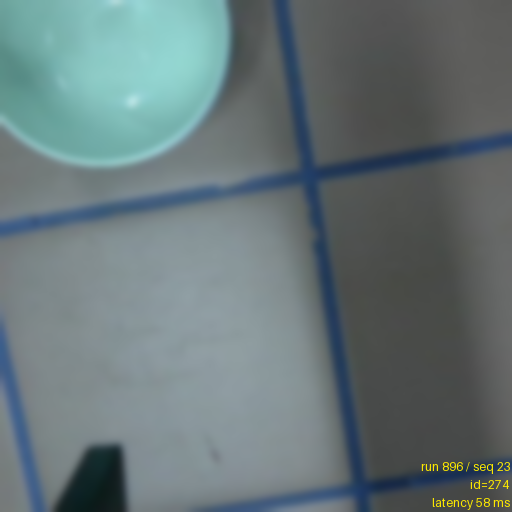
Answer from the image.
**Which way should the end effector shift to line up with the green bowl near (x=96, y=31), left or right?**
It's left for the green bowl near (x=96, y=31).

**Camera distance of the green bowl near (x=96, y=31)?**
The depth is 45.5 cm.

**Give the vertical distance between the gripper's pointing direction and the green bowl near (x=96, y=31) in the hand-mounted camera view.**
Approximately 14.3 cm up.

